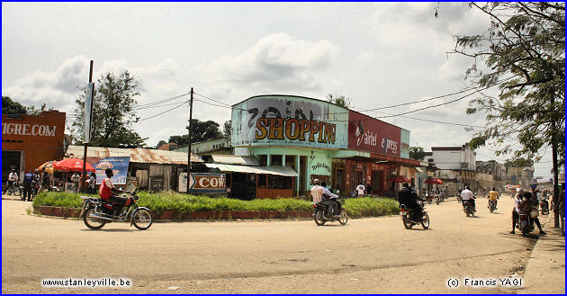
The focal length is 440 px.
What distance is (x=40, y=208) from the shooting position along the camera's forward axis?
1523 cm

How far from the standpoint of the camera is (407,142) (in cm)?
4591

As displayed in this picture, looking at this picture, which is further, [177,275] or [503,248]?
[503,248]

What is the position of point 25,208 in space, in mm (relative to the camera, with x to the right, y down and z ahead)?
(-10601, 2479, 18000)

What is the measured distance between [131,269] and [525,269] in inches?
282

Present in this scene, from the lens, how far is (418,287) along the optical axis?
6.66 m

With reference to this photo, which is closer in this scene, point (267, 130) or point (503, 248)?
point (503, 248)

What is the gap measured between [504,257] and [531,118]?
496 cm

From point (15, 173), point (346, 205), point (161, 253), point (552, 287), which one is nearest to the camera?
point (552, 287)

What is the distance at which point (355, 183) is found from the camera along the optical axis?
35.9 metres

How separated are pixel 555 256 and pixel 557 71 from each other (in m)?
5.25

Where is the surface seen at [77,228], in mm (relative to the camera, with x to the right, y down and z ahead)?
(-5717, 2227, 12172)

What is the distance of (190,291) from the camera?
19.9 feet

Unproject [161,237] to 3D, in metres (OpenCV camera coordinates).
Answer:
(-2.99, 2.21, 10.74)

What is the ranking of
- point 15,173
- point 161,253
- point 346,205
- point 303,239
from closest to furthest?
1. point 161,253
2. point 303,239
3. point 346,205
4. point 15,173

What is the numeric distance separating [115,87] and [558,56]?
37.7 metres

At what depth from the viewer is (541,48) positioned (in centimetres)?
1216

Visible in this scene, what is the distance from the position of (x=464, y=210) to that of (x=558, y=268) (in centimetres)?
1694

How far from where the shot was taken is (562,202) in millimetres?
18203

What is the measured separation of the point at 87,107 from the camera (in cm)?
1873

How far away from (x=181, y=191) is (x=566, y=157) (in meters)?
17.8

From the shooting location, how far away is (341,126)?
3278 cm

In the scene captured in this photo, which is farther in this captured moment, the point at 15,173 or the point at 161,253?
the point at 15,173
